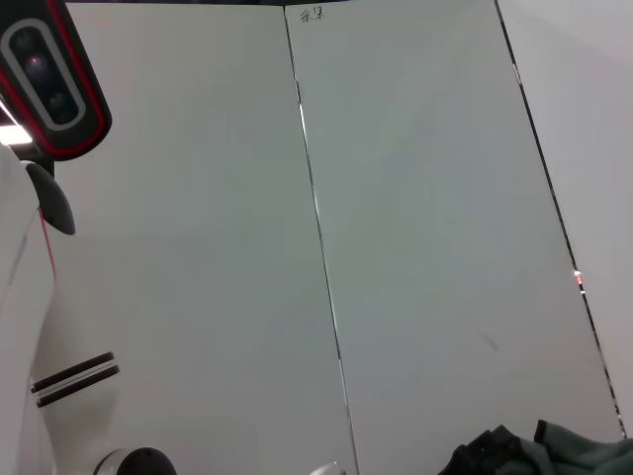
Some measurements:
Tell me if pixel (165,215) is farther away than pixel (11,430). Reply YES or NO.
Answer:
YES
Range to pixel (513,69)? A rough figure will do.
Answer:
~42 inches
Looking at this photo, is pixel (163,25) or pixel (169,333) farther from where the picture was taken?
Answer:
Pixel (163,25)
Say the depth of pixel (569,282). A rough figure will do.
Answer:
~37 inches
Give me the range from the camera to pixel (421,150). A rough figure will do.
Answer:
~39 inches
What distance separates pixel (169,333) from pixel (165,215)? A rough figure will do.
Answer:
~7 inches
